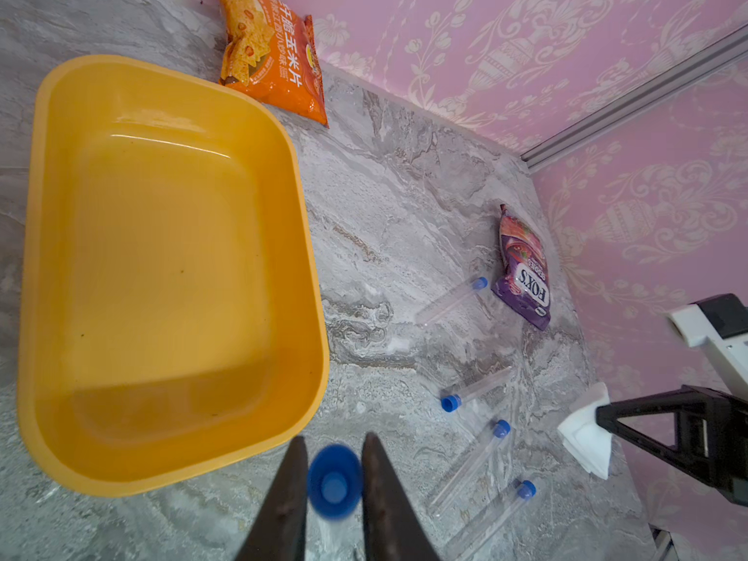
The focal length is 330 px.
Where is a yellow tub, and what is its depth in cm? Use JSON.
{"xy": [26, 280], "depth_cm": 15.3}
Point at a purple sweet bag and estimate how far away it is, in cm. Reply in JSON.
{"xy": [525, 275], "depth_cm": 51.1}
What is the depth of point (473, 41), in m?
0.483
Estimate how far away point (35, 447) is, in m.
0.139
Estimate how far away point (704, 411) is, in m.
0.272
